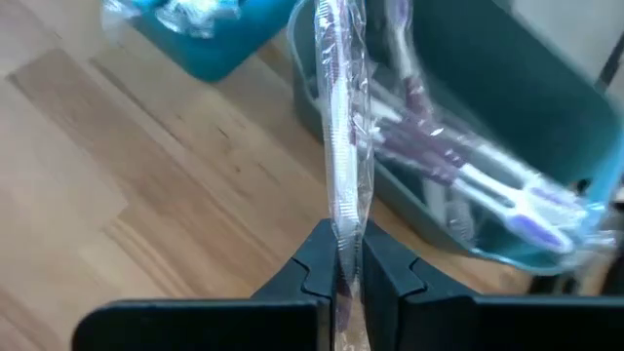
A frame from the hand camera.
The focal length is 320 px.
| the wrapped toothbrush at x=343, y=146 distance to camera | 9.3 centimetres. |
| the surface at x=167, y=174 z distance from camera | 20.4 centimetres. |
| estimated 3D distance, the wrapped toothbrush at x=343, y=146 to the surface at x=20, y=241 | 19.9 centimetres. |
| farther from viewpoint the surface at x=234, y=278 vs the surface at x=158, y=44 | The surface at x=158, y=44. |
